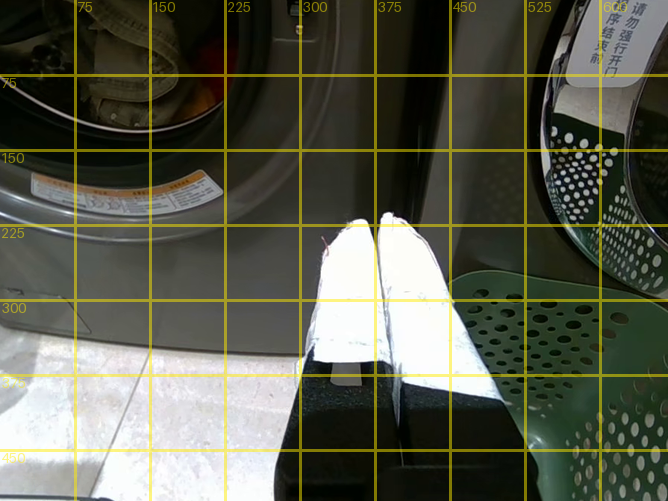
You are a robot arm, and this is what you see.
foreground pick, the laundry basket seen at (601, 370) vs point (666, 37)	Point (666, 37)
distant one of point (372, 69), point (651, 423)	Point (651, 423)
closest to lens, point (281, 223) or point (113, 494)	Point (281, 223)
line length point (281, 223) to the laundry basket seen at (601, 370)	17.2 inches
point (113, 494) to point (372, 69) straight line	25.9 inches
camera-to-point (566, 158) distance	16.0 inches
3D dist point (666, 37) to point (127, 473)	31.1 inches
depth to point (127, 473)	26.9 inches
